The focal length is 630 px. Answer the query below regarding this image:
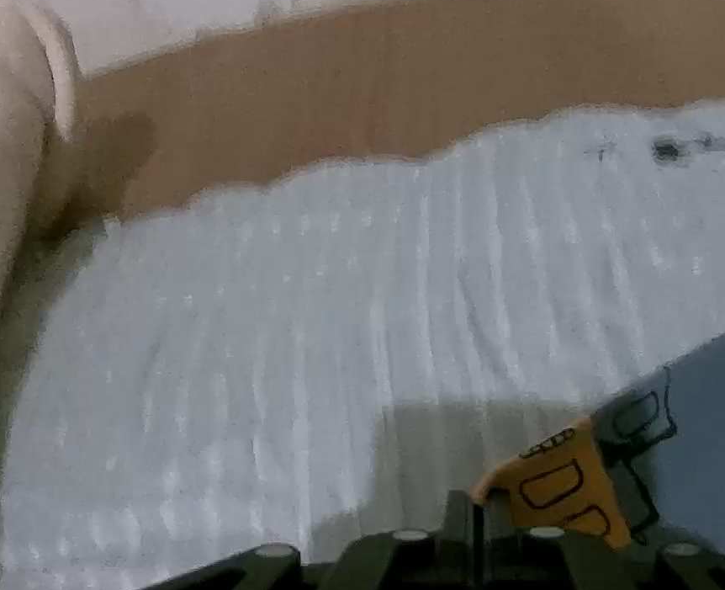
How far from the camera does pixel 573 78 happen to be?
1.921 ft

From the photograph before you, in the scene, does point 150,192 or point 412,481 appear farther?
point 150,192

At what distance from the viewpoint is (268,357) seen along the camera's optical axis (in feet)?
0.899

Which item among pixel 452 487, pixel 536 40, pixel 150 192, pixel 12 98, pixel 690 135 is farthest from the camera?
pixel 536 40

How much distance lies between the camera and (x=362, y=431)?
23.2 centimetres

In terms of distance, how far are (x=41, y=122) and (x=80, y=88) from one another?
0.234 feet

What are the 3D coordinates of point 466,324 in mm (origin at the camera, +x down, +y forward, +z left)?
(12, 259, -43)

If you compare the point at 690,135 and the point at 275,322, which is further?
the point at 690,135

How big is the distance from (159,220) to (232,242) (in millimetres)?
94

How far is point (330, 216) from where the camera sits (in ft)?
1.142

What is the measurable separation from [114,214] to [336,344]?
15.61 inches

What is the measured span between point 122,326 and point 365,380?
152 millimetres

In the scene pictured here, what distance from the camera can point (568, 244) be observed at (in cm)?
28.4

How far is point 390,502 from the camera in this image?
206 millimetres

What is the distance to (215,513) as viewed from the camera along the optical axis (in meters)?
0.220

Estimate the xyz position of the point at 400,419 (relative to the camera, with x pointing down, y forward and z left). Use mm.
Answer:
(47, 232, -14)

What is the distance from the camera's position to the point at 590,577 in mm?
80

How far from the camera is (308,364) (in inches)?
10.45

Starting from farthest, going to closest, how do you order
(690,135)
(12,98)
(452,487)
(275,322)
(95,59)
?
(95,59)
(12,98)
(690,135)
(275,322)
(452,487)

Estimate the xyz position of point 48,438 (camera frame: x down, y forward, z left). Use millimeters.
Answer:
(65, 274, 158)

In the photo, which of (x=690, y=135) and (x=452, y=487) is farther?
(x=690, y=135)

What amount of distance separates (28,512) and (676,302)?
304 mm

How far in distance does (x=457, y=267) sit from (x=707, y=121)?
0.214 m
